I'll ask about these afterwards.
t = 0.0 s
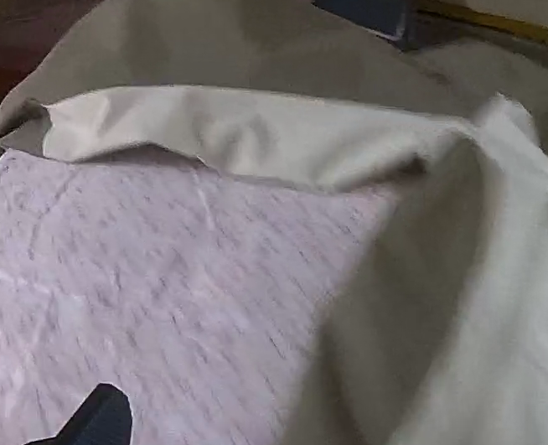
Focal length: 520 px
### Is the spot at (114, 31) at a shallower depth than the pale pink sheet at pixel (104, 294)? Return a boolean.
False

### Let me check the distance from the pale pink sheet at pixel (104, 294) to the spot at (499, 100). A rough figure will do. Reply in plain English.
The distance is about 35 cm.

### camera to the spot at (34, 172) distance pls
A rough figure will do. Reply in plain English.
It's about 38 cm away.

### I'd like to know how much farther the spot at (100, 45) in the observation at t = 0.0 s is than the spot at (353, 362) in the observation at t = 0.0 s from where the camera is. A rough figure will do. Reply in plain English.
By about 16 cm.

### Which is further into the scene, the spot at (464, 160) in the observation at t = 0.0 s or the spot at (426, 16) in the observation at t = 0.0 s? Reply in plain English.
The spot at (426, 16) in the observation at t = 0.0 s is farther.

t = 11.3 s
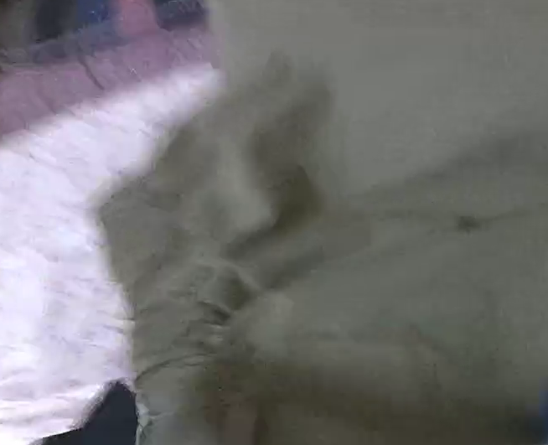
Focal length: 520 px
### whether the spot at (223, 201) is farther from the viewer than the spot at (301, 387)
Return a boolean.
True

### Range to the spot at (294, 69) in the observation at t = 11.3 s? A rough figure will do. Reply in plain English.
I'd estimate 17 cm.

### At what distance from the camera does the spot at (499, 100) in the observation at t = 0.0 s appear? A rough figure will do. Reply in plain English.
41 cm or so.

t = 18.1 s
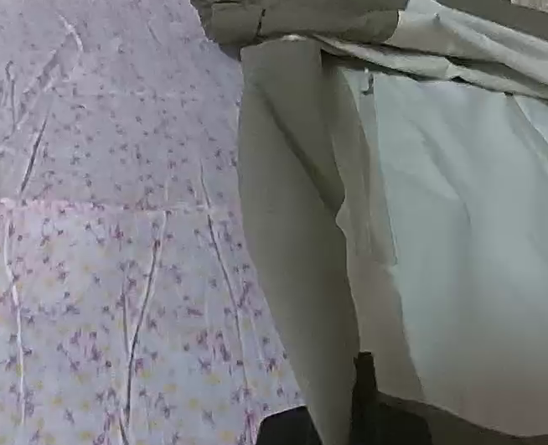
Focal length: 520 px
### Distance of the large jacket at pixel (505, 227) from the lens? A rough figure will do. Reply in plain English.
The depth is 22 cm.

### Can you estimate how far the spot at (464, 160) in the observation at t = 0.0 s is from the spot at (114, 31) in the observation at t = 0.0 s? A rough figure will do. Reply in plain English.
Best guess: 29 cm.

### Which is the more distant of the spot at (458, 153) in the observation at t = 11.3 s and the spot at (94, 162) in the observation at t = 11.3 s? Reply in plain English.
the spot at (94, 162) in the observation at t = 11.3 s

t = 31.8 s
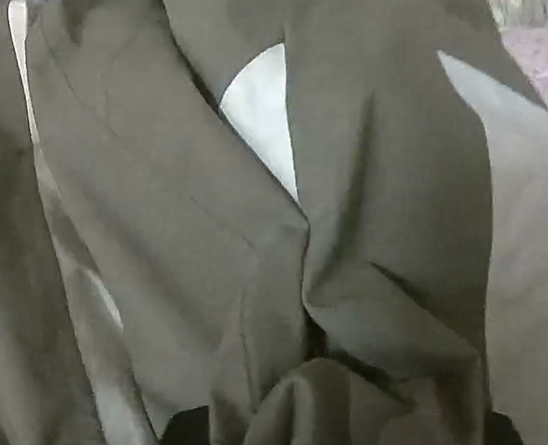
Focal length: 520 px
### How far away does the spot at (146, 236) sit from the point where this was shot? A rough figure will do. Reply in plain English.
Estimated at 16 cm.

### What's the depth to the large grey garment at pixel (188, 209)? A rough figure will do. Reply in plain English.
It's roughly 16 cm from the lens.

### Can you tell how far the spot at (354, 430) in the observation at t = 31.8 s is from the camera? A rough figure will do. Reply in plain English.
Looks like 10 cm.

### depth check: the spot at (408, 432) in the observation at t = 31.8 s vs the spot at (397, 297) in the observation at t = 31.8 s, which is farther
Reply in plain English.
The spot at (397, 297) in the observation at t = 31.8 s lies farther out.

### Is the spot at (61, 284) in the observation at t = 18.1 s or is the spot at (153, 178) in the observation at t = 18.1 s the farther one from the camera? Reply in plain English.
The spot at (153, 178) in the observation at t = 18.1 s, by depth.

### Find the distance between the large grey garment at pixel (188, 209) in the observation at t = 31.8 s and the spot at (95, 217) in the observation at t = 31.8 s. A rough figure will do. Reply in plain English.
Straight line: 4 cm.

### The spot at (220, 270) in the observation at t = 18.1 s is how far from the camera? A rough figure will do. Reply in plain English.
Maybe 24 cm.

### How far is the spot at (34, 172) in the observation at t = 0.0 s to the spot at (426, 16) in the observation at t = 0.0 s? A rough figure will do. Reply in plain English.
Close to 249 cm.

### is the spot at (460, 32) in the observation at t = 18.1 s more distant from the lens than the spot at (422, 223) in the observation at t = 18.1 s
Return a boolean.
True

